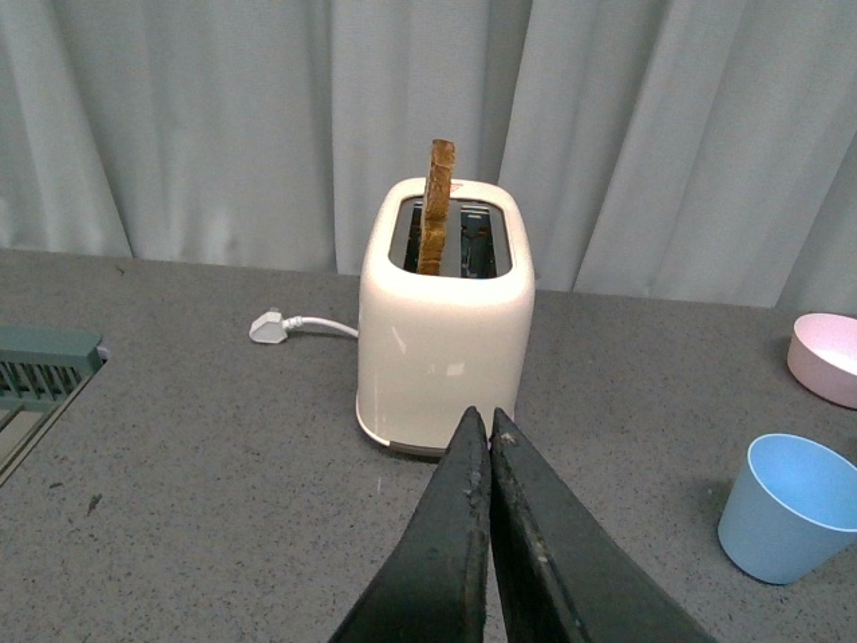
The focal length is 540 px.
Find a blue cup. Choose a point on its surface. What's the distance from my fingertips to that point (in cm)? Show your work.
Where the fingertips would meet: pixel (482, 426), depth: about 10.2 cm
Blue cup: pixel (790, 515), depth: about 32.4 cm
Ahead = object depth - fingertip depth = 32.4 - 10.2 = 22.2 cm
Right of the fingertips: about 21.1 cm
Down from the fingertips: about 9.5 cm
Total distance = sqrt(ahead^2 + right^2 + down^2) = sqrt(22.2^2 + 21.1^2 + 9.5^2) = 32.1 cm
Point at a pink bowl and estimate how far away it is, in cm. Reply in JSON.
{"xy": [810, 362], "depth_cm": 54.7}
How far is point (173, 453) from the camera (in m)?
0.436
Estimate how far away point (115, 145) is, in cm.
62.7
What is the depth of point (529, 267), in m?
0.397
